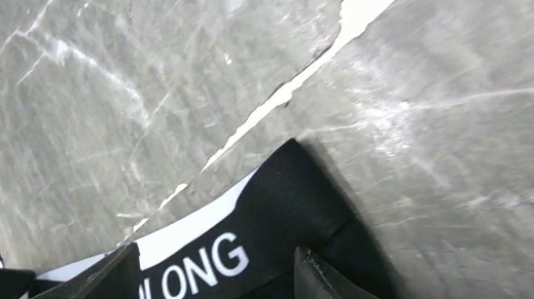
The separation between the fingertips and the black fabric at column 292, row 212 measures 3 centimeters.
